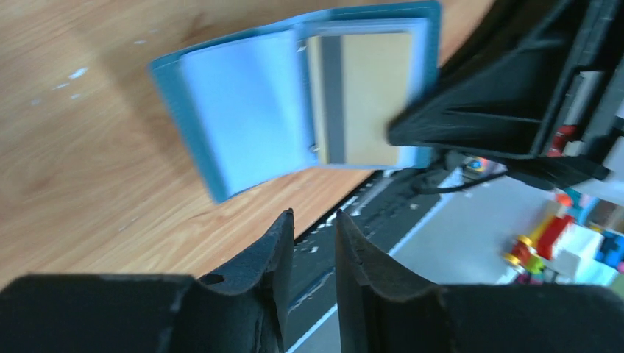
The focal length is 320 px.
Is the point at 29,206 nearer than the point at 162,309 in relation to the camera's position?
No

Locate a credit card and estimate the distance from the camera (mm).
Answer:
[364, 103], 191 mm

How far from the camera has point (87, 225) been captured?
0.209 meters

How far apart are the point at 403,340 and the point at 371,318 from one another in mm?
12

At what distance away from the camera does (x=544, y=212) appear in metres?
0.726

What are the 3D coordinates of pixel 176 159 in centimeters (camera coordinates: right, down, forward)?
(-10.2, -1.5, 22.8)

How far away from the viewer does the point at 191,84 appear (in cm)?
15.6

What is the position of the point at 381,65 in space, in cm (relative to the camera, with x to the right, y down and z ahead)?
(3.5, -6.3, 17.5)

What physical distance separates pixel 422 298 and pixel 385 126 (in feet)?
0.549

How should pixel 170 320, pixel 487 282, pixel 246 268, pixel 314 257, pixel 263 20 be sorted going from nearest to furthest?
pixel 170 320
pixel 246 268
pixel 263 20
pixel 314 257
pixel 487 282

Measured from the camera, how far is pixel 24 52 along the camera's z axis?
0.165 meters

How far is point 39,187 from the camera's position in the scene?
0.617ft

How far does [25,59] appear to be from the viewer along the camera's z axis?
0.166 m

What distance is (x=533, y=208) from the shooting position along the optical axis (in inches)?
26.76

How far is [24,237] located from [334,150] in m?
0.200

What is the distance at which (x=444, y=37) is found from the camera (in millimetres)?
339

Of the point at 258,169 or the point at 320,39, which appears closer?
the point at 320,39

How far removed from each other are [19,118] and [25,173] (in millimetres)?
32
